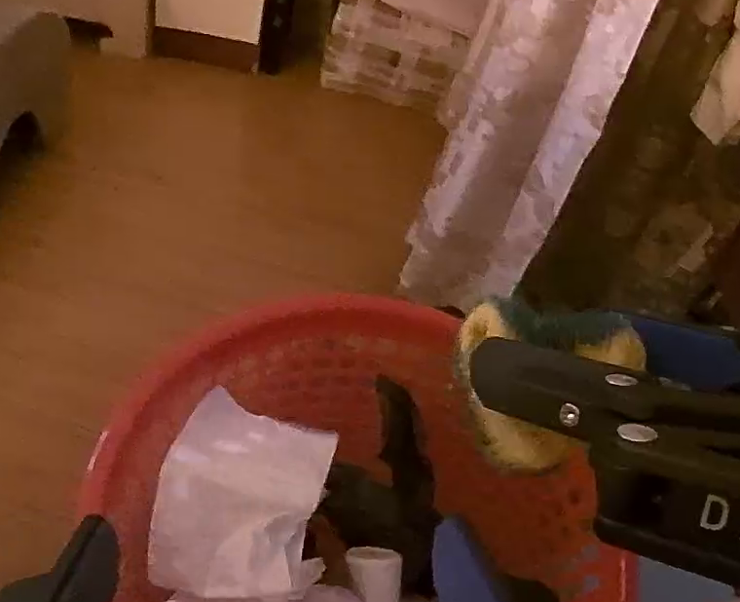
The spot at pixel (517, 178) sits 30 in from the camera.
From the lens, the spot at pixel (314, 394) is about 10 in away.
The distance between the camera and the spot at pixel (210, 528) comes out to 8 in.
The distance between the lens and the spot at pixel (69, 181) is 41 in.
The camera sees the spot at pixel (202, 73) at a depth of 56 in.
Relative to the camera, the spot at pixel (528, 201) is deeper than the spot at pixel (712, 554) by 25 in.
